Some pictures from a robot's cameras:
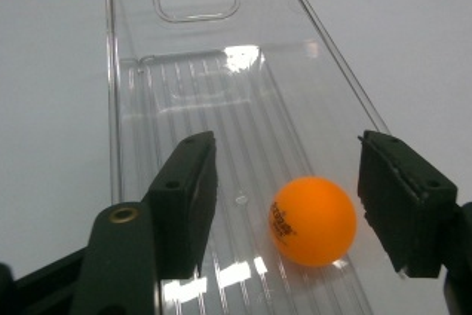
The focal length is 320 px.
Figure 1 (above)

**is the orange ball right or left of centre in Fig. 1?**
Right

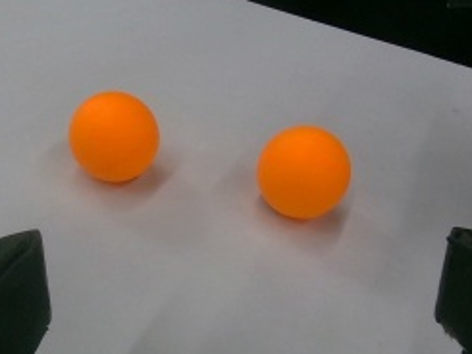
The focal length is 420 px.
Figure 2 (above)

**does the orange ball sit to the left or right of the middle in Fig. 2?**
Left

